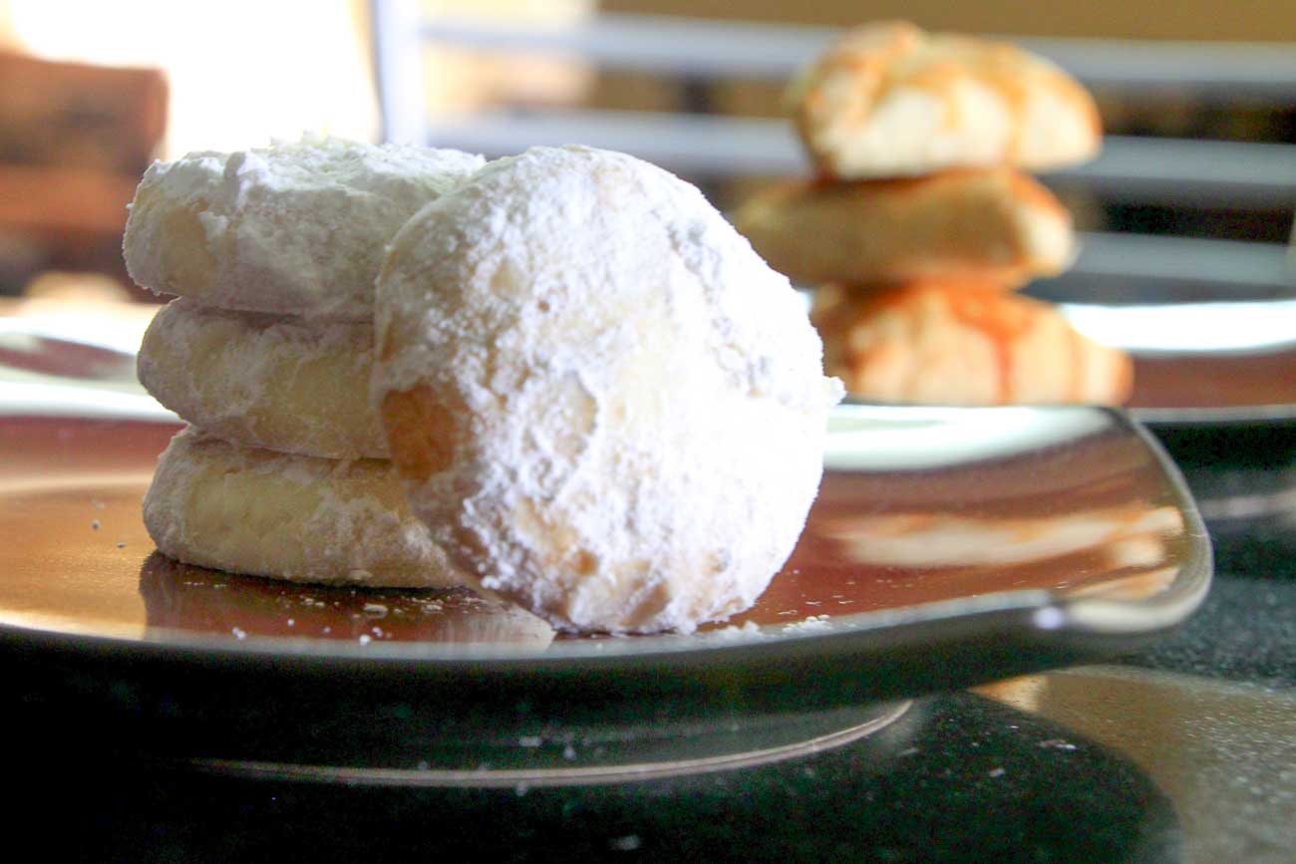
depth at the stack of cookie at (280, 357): 28.3 centimetres
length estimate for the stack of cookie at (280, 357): 5.7 centimetres
